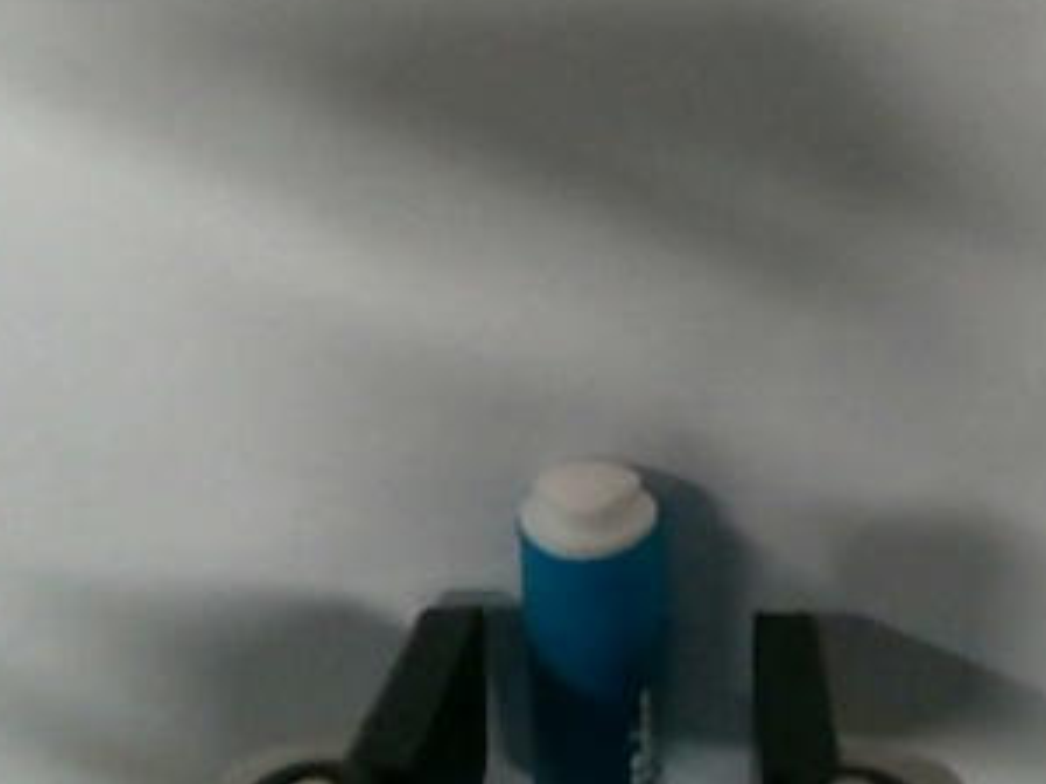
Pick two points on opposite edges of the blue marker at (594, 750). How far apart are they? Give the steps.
Actual size ~ 1.4 cm
Endpoints: (533, 750), (659, 750)
Apparent size = 659 - 533 = 126 px
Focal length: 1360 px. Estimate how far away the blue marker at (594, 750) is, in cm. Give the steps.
Depth = focal length * actual size / apparent size = 1360 * 1.4 / 126 = 15.1 cm
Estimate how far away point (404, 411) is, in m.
0.157
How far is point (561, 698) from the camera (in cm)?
15.1
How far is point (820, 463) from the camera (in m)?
0.158
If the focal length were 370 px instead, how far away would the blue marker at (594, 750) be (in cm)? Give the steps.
Depth = focal length * actual size / apparent size = 370 * 1.4 / 126 = 4.1 cm
